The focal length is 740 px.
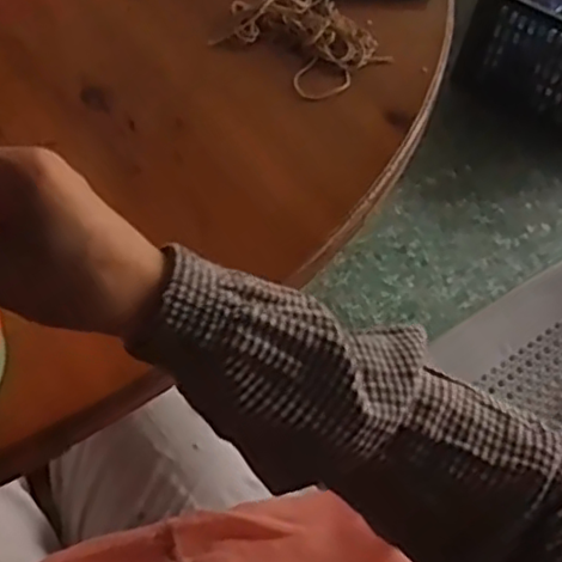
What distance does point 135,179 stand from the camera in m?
0.540

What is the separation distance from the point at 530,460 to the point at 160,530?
0.295 metres

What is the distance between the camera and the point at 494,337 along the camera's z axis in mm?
888

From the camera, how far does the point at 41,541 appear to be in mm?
604

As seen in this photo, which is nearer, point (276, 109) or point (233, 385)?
point (233, 385)

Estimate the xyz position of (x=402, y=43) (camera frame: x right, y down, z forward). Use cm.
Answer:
(10.8, -21.2, 64.4)

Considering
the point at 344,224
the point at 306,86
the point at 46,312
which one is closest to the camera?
the point at 46,312

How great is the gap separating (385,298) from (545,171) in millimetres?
552

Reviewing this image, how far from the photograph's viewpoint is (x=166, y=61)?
60.6 centimetres

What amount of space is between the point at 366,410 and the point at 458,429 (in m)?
0.052

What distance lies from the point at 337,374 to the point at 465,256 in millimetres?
1215

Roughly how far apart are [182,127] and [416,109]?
196mm

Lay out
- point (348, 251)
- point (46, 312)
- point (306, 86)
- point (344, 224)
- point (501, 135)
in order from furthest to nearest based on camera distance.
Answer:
point (501, 135), point (348, 251), point (306, 86), point (344, 224), point (46, 312)

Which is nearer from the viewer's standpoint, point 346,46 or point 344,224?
point 344,224

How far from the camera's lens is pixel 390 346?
361 millimetres

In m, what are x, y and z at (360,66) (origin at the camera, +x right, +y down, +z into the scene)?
(0.069, -0.186, 0.627)

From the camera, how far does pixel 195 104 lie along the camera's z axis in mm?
585

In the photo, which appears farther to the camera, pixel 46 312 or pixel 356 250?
pixel 356 250

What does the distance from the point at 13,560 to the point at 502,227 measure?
3.995ft

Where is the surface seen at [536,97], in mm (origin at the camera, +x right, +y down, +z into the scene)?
(569, -411, 1629)

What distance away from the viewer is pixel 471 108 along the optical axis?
170.3cm

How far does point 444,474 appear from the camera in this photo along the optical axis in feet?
1.140

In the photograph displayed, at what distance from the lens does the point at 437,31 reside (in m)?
0.663
